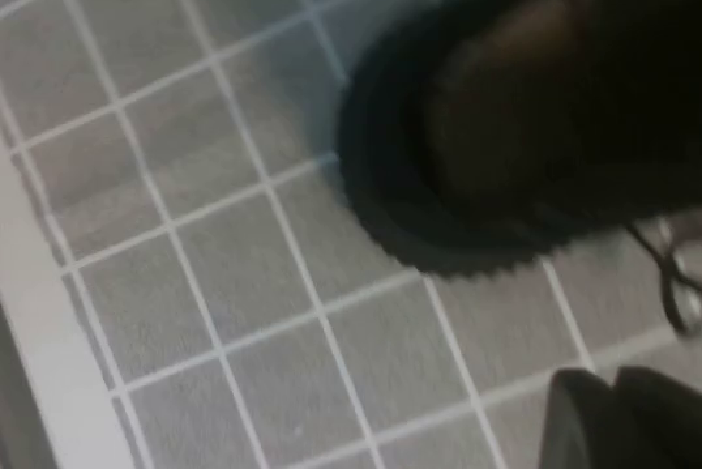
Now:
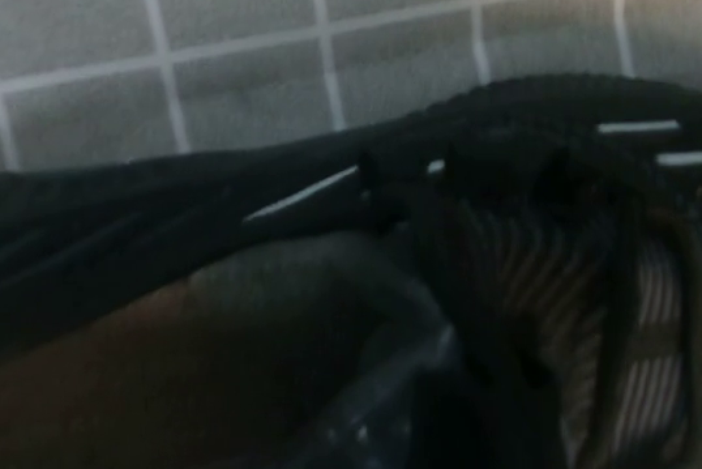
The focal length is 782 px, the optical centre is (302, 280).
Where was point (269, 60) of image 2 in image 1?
out of view
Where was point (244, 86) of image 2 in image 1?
out of view
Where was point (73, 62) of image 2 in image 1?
out of view
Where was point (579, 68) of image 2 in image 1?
out of view
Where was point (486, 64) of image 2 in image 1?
out of view
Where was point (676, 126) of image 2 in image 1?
out of view
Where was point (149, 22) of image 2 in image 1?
out of view
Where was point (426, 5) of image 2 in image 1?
out of view
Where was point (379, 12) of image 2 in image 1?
out of view
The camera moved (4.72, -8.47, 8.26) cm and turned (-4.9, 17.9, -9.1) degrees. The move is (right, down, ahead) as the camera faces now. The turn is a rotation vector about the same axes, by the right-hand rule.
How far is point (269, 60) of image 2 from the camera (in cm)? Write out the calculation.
Match in image 1: out of view, so can't triangulate
Depth ≈ 19.1 cm
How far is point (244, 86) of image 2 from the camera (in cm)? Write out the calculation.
Match in image 1: out of view, so can't triangulate
Depth ≈ 19.1 cm
